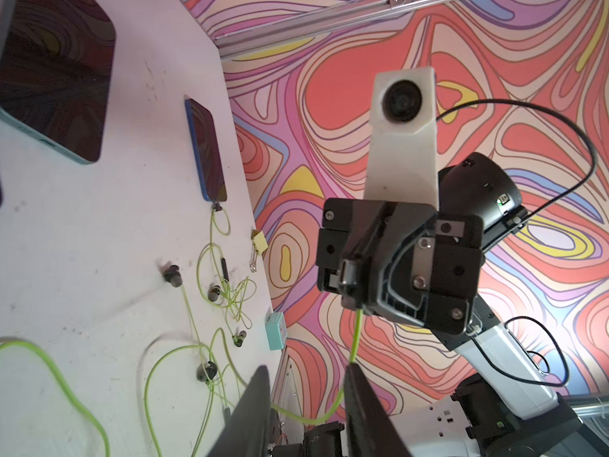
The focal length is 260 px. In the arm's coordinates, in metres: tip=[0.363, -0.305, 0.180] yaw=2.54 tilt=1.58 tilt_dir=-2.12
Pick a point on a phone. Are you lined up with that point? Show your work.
Phone: at (199, 114)
Where the gripper would land if lowered straight down: left of the picture
Gap right in the picture ≈ -0.109 m (measured parallel to the ground, though from here the point appears right of the landing spot)
Gap up in the picture ≈ 0.381 m
Picture right, in the arm's axes = (cos(yaw), sin(yaw)) = (cos(2.54), sin(2.54)) = (-0.824, 0.566)
Picture up, in the arm's axes = (-sin(yaw), cos(yaw)) = (-0.566, -0.824)
Move = gap right × picture right + gap up × picture up = -0.109 × (-0.824, 0.566) + 0.381 × (-0.566, -0.824) = (-0.126, -0.376) m
New position = tip + move = (0.363, -0.305) + (-0.126, -0.376) = (0.237, -0.681) m
Length of the move = √((-0.126)² + (-0.376)²) = 0.397 m
Lined up (within 0.02 m)? 0.397 ≥ 0.02, so no
